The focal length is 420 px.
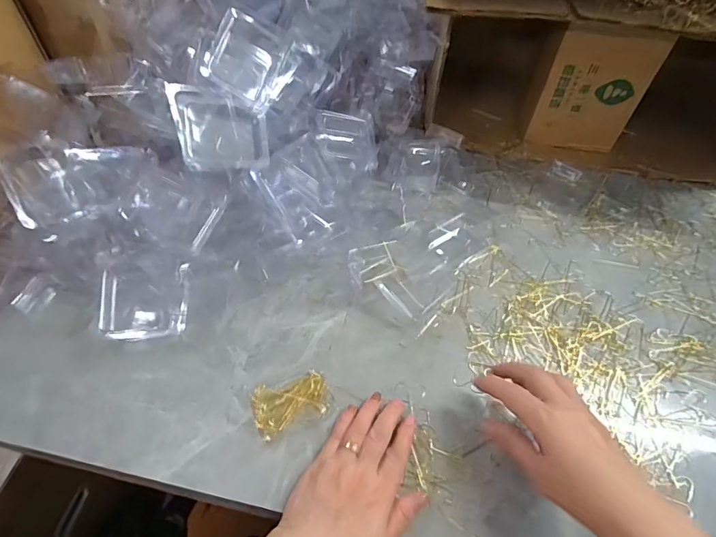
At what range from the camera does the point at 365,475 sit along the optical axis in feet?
1.119

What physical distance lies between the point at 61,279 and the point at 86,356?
0.091 metres

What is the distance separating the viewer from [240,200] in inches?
19.66

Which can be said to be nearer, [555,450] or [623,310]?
[555,450]

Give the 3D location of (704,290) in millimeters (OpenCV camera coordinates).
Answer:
(450, 29, 539)

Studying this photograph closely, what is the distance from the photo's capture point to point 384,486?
341 millimetres

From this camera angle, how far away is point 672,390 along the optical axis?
445 millimetres

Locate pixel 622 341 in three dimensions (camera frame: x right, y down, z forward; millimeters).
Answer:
(303, 84, 477)

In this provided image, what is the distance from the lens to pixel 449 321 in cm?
47.7

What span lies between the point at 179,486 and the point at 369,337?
0.741ft

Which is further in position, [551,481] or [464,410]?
[464,410]

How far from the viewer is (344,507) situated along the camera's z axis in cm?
32.4

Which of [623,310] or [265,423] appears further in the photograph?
[623,310]

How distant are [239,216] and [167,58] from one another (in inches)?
8.21

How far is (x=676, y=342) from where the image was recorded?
48.2 cm

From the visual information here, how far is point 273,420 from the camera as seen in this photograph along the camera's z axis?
38.6 cm

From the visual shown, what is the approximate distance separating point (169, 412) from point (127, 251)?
0.185m

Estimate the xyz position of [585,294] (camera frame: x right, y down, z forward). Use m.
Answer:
(0.283, 0.033, 0.516)

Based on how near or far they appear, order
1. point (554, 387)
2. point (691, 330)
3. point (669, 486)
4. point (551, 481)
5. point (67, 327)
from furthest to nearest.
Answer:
1. point (691, 330)
2. point (67, 327)
3. point (669, 486)
4. point (554, 387)
5. point (551, 481)

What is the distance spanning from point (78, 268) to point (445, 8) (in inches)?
20.58

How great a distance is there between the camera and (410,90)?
2.099 ft

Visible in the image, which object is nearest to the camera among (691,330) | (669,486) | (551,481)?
(551,481)

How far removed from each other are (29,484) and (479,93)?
1079 millimetres
